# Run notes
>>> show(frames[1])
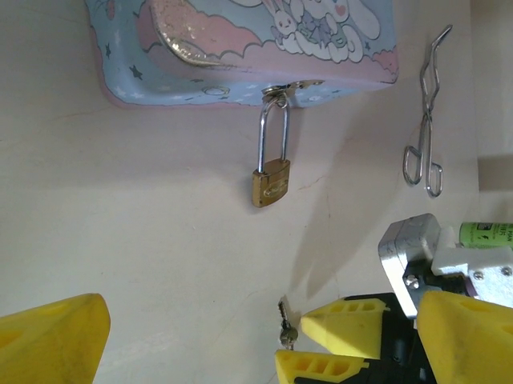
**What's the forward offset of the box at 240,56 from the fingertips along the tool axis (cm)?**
6.6cm

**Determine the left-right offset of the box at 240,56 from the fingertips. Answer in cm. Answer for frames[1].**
0.8cm left

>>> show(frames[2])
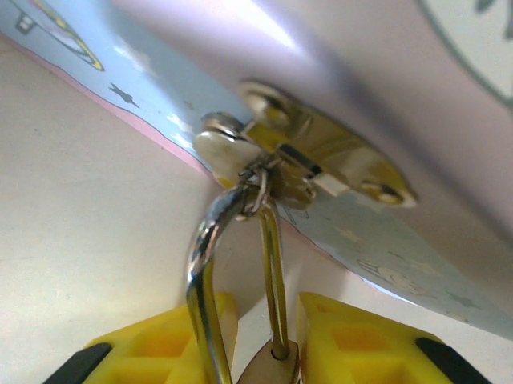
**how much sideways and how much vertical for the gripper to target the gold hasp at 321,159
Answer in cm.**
0.9cm right, 5.5cm up

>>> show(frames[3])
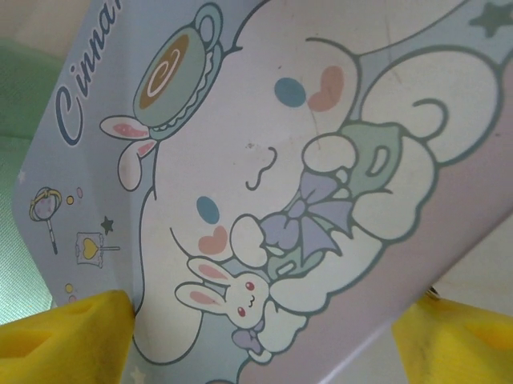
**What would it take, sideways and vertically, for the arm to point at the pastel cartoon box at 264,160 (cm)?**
0.0cm right, 4.7cm up

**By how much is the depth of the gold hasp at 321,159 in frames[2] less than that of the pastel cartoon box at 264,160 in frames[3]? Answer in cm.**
2.2cm

